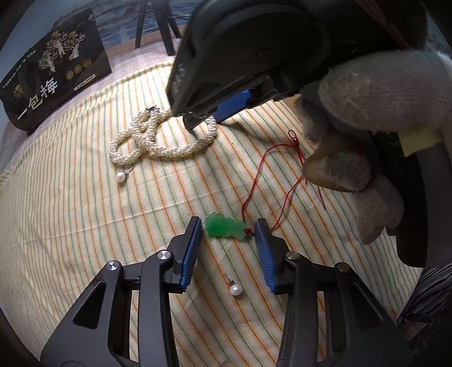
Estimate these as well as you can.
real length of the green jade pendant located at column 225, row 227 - 3.1 centimeters
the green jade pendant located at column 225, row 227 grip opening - 1.5 centimeters
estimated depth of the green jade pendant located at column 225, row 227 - 12.1 centimeters
